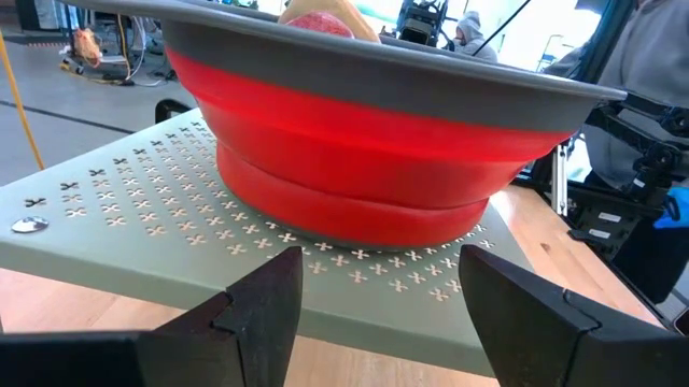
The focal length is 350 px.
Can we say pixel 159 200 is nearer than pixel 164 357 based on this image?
No

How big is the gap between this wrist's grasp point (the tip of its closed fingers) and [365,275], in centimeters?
3.1

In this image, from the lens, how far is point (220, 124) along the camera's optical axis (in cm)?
12.0

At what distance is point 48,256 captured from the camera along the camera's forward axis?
0.115m

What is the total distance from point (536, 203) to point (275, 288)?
0.729 m

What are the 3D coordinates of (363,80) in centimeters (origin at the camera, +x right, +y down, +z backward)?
(0.4, -2.8, -8.4)

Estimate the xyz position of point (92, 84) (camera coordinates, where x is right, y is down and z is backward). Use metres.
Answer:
(-2.906, -1.284, -3.924)

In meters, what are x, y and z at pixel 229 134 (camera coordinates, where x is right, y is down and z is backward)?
(-0.041, -0.022, -0.121)

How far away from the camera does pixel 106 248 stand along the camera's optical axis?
0.122m

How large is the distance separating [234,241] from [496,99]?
0.108 m

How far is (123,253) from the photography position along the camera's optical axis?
12.1 centimetres

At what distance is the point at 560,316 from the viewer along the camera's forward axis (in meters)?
0.063

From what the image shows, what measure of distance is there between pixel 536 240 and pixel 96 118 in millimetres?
3635

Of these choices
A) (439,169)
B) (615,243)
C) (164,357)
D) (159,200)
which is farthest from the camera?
(615,243)

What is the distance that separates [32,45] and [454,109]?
700.4cm

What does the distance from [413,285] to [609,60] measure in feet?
2.567

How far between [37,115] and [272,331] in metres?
3.866

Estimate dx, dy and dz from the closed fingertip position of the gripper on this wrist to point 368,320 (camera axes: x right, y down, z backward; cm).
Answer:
(-0.3, 2.2, -0.7)

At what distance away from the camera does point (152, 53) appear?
4803 millimetres

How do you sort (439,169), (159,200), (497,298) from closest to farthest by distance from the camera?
(497,298), (439,169), (159,200)

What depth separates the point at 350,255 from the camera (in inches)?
5.80

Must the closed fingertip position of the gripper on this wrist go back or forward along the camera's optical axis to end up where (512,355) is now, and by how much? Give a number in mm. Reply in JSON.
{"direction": "back", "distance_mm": 32}

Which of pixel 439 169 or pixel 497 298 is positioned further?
pixel 439 169

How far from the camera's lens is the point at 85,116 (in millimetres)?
3051

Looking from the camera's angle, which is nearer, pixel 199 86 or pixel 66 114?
pixel 199 86

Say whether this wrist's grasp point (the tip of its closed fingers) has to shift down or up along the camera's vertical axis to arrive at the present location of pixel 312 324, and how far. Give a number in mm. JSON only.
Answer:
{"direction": "down", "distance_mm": 23}

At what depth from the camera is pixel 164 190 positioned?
0.164m
